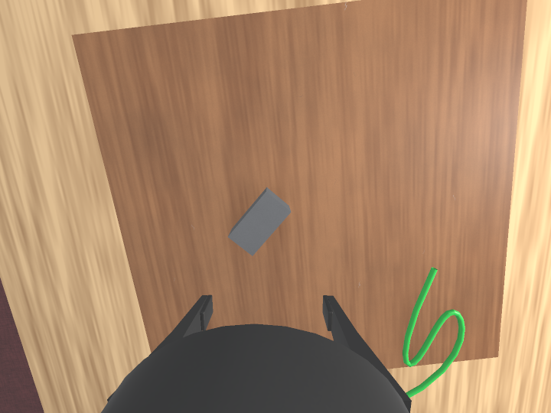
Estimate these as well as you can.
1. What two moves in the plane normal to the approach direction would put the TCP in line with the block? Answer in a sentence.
Getting the TCP in line with the block takes 7mm left and 35mm up.
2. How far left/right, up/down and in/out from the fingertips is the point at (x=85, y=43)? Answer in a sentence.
The TCP reaches the point at (x=85, y=43) after a tool-frame translation of 122mm left, 152mm up and 60mm forward.
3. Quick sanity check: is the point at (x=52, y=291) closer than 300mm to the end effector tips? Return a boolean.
True
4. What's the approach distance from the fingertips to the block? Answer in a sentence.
To be level with the block, the gripper must still advance 43mm.
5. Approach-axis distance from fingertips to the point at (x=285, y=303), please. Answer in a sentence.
The approach depth from the fingertips to the point at (x=285, y=303) is about 64mm.
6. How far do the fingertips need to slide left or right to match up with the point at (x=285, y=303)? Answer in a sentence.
Laterally, the point at (x=285, y=303) lies away from the gripper tips by 12mm right.
